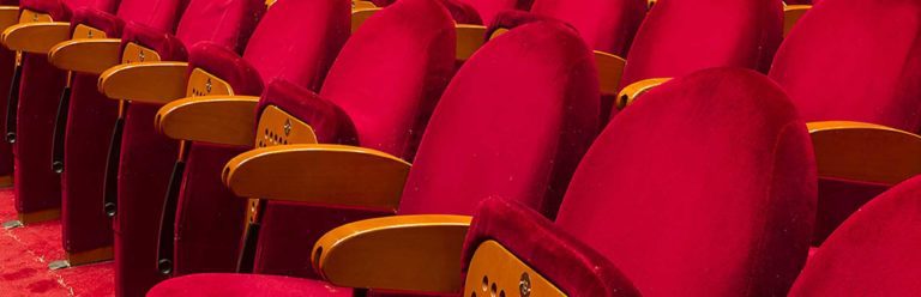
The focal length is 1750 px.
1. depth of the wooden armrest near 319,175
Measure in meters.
The distance from the camera to the wooden armrest near 319,175 comes out to 3.25 metres.
